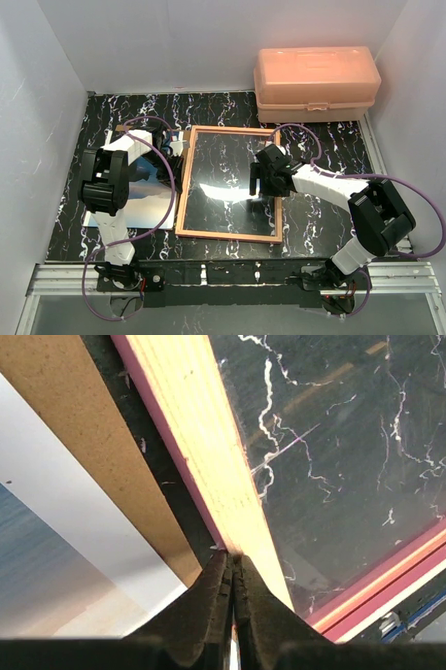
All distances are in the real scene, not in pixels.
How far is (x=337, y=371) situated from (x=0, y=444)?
0.101 meters

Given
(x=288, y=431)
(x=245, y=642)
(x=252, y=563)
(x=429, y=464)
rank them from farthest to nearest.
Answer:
(x=429, y=464), (x=288, y=431), (x=252, y=563), (x=245, y=642)

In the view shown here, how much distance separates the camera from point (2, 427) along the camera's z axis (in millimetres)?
96

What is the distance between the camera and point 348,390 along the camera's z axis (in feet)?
0.499

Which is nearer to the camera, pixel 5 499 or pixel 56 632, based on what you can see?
pixel 5 499

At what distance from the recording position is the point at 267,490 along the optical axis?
0.540ft

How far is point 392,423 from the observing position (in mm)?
179

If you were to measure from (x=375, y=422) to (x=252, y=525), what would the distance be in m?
0.066

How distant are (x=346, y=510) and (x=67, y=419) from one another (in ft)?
0.453

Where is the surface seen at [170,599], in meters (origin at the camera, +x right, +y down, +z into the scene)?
(-0.020, 0.036, 0.168)

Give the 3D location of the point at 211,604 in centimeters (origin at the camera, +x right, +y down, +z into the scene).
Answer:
(-0.2, 2.2, 9.6)

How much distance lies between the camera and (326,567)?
231 mm

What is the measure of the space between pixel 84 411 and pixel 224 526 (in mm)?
59

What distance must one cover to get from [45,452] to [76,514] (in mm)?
21

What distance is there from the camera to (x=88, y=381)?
10.0 centimetres

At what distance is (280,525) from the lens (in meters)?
0.184

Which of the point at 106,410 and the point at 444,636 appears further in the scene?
the point at 444,636

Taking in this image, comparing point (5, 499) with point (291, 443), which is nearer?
point (5, 499)

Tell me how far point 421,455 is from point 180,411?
5.63 inches

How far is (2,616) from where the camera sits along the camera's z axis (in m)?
0.130

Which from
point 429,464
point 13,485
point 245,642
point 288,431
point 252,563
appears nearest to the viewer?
point 245,642

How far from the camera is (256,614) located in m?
0.090

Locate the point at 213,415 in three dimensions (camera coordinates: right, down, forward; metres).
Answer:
(-0.003, -0.023, 0.118)
